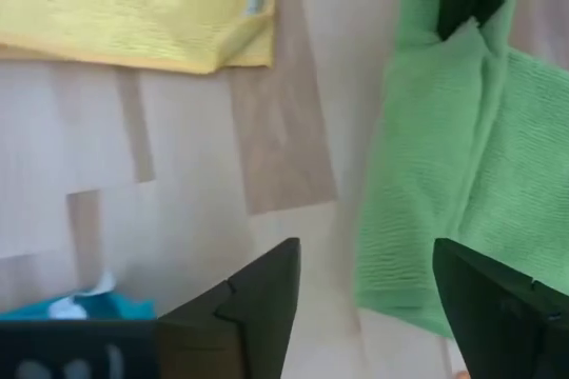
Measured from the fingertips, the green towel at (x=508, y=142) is thirteen centimetres away.
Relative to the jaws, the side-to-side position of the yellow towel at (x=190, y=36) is nine centimetres to the left.
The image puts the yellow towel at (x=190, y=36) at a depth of seventeen centimetres.
